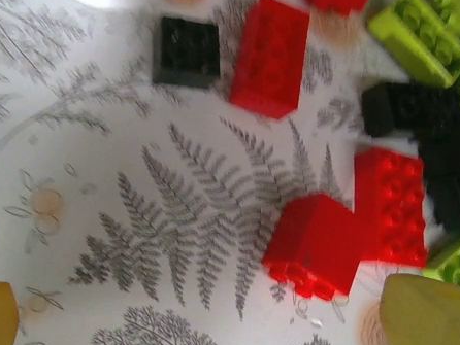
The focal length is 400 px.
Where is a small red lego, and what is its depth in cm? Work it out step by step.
Position in the image: (270, 59)
Endpoints: (261, 115), (283, 4)
Size in pixels = √((283 - 261)² + (115 - 4)²) = 113 px
Physical size ≈ 6.5 cm
Depth = focal length × physical size / size in pixels = 400 × 6.5 / 113 = 23.0 cm
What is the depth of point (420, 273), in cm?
23.4
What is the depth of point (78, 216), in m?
0.184
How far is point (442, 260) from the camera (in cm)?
22.8
